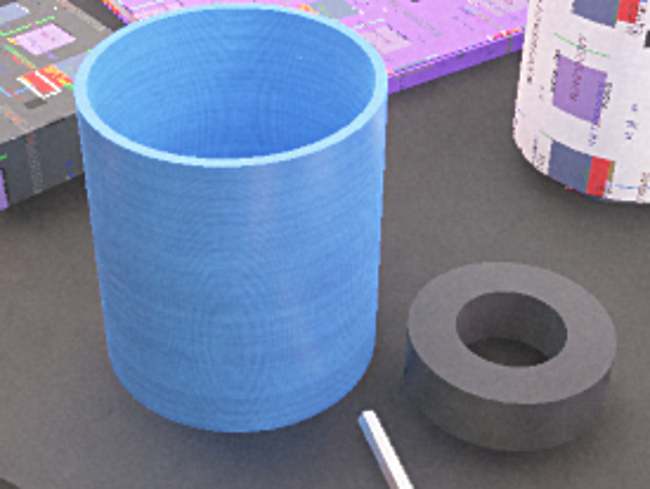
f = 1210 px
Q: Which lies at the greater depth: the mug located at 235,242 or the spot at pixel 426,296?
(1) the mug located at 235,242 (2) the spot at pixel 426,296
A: (2)
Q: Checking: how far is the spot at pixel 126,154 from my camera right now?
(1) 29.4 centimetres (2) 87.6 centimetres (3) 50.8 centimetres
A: (1)
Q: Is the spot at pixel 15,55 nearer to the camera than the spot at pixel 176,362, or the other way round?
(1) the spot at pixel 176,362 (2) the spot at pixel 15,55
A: (1)
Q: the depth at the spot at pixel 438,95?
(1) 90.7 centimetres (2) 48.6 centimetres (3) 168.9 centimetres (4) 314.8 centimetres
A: (2)
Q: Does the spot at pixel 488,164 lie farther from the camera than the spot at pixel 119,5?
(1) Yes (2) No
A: (2)
